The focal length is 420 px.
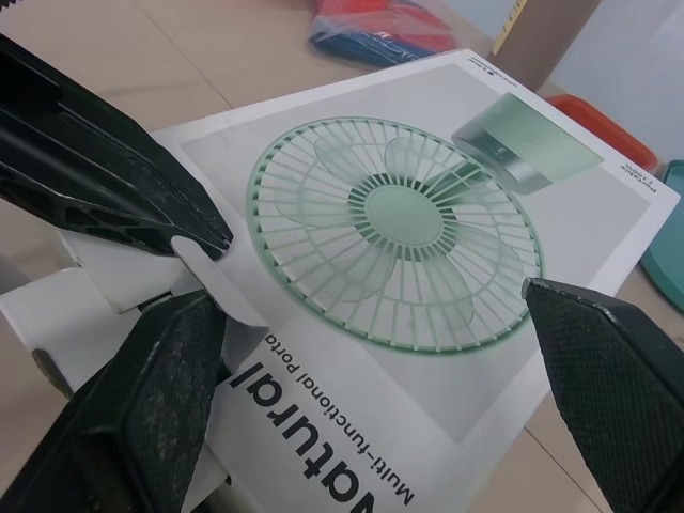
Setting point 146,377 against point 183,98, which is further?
point 183,98

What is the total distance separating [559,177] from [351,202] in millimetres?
106

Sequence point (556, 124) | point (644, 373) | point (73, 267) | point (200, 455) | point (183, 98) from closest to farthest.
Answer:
point (644, 373), point (200, 455), point (73, 267), point (556, 124), point (183, 98)

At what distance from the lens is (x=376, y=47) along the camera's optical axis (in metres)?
0.394

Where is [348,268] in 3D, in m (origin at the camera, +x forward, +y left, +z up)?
(0.133, -0.002, -0.003)

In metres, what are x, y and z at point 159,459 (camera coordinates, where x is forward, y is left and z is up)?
(0.064, 0.028, -0.031)

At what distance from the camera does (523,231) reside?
6.37 inches

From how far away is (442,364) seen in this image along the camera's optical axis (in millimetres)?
119

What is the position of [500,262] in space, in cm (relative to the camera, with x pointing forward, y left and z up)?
(14.9, -5.7, -0.1)

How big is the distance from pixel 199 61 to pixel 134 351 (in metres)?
0.362

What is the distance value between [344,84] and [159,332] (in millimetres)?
162

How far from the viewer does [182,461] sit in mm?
73

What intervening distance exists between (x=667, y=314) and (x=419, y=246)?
28.6cm

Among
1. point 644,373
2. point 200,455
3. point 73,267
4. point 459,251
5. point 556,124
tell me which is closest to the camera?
point 644,373

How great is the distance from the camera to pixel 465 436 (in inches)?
4.25

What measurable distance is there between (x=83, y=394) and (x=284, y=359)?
55 millimetres

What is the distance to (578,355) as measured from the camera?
0.079 m

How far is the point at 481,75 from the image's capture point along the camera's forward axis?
0.782 feet

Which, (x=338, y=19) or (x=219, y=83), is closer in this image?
(x=219, y=83)

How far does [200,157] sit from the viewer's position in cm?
14.5

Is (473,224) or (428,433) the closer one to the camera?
(428,433)

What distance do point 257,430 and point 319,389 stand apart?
18 mm

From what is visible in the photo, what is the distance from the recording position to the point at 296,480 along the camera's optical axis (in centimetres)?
9.3
